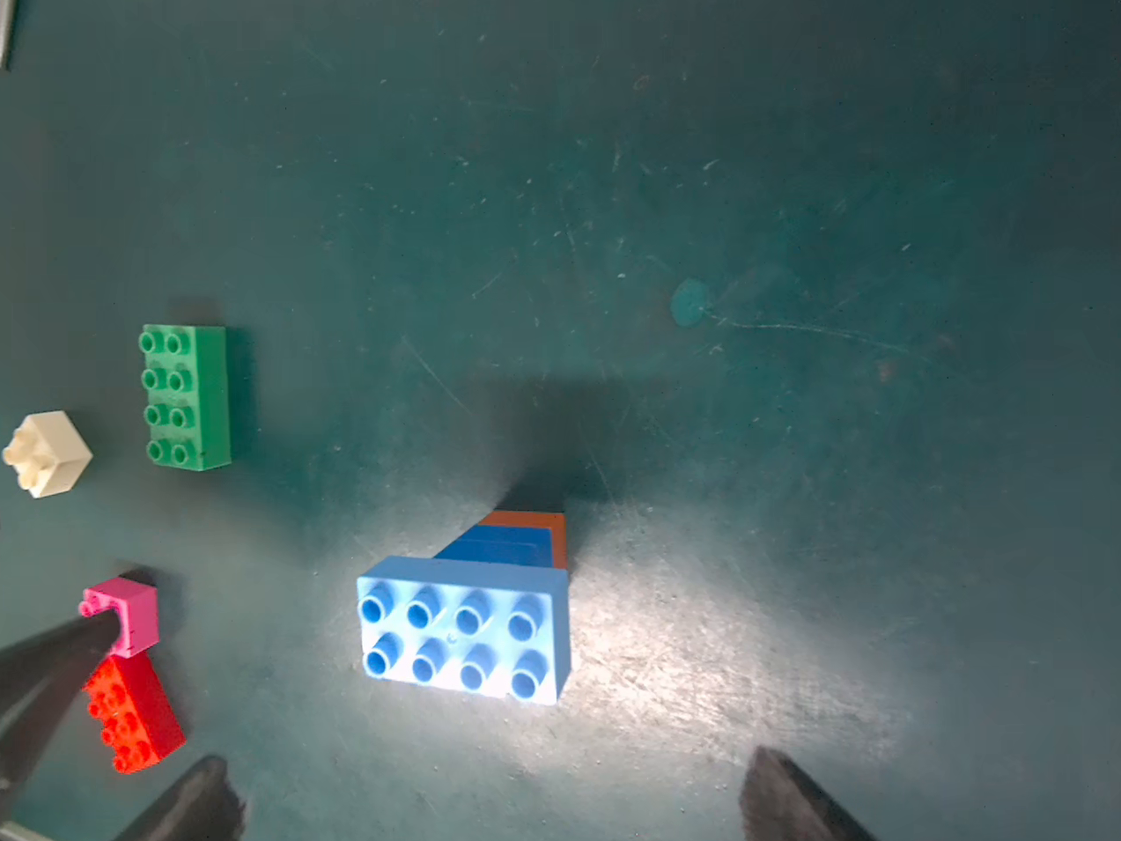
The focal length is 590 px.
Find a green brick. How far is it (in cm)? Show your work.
Pixel: (183, 379)
Edges: (147, 399), (226, 395)
Span in pixels = √((226 - 147)² + (399 - 395)²) = 79 px
True span ≈ 4.1 cm
Depth = focal length · true span / span in pixels = 590 · 4.1 / 79 = 30.6 cm
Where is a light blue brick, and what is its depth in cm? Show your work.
Pixel: (518, 599)
Edges: (359, 618), (568, 637)
Span in pixels = √((568 - 359)² + (637 - 618)²) = 210 px
True span ≈ 6.5 cm
Depth = focal length · true span / span in pixels = 590 · 6.5 / 210 = 18.3 cm
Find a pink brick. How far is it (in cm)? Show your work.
Pixel: (142, 628)
Edges: (103, 583), (151, 645)
Span in pixels = √((151 - 103)² + (645 - 583)²) = 78 px
True span ≈ 4.2 cm
Depth = focal length · true span / span in pixels = 590 · 4.2 / 78 = 31.8 cm
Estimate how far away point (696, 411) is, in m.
0.22
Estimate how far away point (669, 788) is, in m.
0.24
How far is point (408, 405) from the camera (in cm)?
26.2
